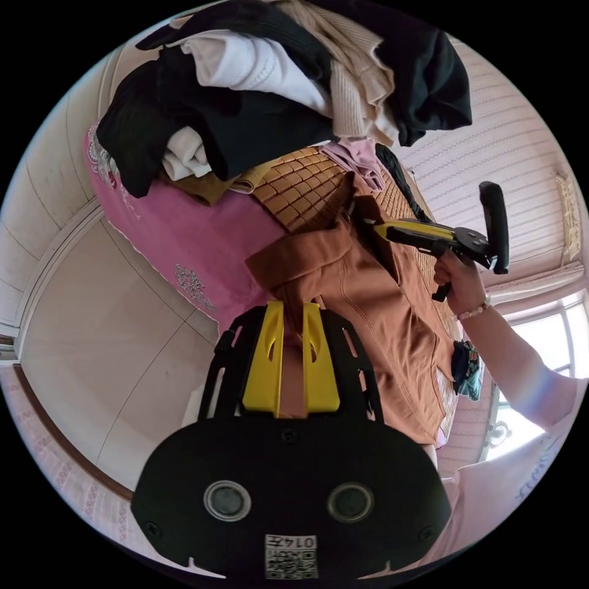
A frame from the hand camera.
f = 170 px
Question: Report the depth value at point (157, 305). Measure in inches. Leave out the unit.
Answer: 23.5

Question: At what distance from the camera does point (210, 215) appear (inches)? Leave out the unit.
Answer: 8.2

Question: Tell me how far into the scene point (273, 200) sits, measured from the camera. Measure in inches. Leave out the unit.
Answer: 10.4

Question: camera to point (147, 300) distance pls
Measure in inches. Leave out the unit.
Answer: 22.5

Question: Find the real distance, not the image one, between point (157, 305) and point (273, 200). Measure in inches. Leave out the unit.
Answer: 26.6

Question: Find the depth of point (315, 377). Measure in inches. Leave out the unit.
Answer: 2.8

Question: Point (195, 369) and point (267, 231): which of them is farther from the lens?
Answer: point (195, 369)

